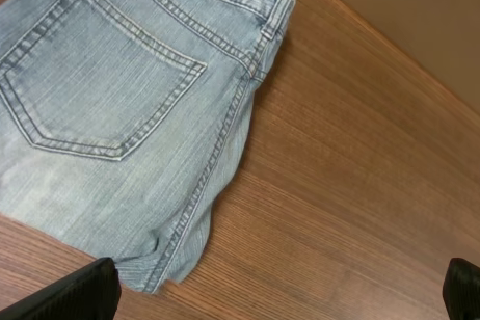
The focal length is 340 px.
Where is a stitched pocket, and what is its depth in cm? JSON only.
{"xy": [92, 81], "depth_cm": 27.9}
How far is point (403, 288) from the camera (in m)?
0.388
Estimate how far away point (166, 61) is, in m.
0.294
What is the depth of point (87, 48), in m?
0.282
